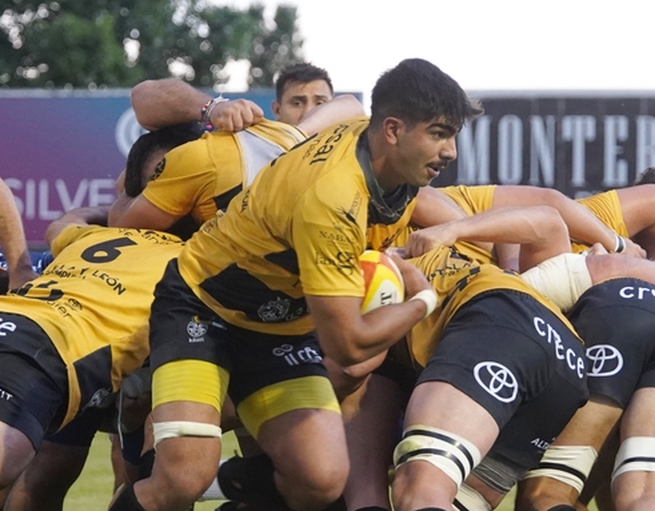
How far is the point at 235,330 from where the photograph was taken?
456 inches

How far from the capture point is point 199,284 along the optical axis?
11.6 metres

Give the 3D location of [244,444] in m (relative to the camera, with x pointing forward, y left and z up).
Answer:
(13.27, 0.31, -0.70)

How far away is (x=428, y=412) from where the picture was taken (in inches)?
435

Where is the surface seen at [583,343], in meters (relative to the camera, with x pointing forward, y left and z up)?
(12.12, -0.87, -0.30)

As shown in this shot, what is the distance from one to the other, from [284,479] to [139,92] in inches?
126

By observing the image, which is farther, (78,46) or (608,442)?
(78,46)

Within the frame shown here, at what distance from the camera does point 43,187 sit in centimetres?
5723

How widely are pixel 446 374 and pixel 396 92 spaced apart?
1033mm

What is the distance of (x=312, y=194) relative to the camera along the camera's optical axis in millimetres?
10533

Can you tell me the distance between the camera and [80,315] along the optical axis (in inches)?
477

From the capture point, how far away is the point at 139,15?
258 feet

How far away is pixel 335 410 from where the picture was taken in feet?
38.2

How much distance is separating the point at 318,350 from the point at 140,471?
4.37 feet

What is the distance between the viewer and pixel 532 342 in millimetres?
11416

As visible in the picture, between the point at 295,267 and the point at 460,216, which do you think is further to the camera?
the point at 460,216

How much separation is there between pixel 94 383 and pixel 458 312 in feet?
4.10

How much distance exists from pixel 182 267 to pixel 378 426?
110 cm

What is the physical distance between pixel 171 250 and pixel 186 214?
64 cm

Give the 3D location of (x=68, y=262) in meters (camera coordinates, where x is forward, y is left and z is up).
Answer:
(12.79, 0.92, -0.02)

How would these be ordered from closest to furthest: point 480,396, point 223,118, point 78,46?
point 480,396 < point 223,118 < point 78,46

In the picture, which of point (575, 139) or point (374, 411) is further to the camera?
point (575, 139)

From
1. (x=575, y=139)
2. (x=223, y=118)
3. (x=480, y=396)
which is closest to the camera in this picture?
(x=480, y=396)
